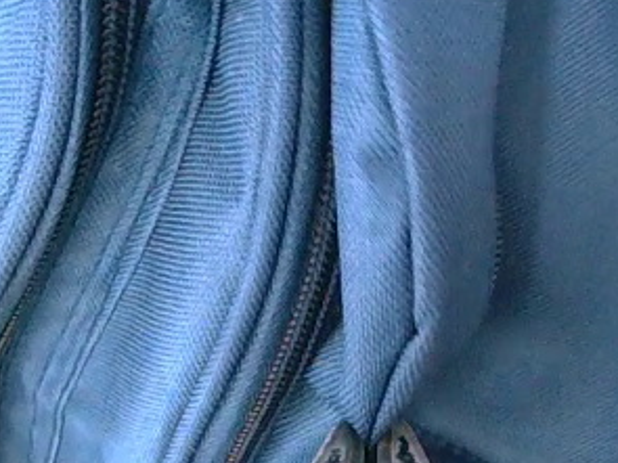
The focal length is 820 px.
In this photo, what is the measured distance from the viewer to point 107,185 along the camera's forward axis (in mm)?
148

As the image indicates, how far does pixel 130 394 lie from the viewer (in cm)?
15.8

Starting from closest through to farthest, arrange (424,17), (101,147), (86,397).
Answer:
(424,17), (101,147), (86,397)

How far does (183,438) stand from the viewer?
5.80 inches

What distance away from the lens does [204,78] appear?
135mm

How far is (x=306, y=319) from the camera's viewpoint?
13.8 centimetres

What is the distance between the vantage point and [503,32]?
0.428 ft

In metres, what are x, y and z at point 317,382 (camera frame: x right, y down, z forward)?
(0.002, 0.027, 0.143)

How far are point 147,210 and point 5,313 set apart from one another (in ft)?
0.143

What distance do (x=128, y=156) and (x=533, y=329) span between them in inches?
3.00

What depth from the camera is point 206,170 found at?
0.137 metres

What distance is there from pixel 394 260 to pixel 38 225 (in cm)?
6.6

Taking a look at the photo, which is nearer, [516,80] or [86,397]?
[516,80]

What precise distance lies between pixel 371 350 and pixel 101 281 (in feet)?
0.188

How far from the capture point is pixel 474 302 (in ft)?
0.423

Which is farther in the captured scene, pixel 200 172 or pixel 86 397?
pixel 86 397

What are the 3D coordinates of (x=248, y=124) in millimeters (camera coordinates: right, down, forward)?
(-9, -16, 131)

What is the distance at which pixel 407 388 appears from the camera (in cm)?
12.6

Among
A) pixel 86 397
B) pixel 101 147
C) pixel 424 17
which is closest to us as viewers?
pixel 424 17

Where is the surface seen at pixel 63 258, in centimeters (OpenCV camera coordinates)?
(-4.5, 0.6, 15.8)

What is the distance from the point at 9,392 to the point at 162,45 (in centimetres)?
9.3

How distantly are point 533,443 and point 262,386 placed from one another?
5.0 cm

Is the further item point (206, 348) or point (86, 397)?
point (86, 397)
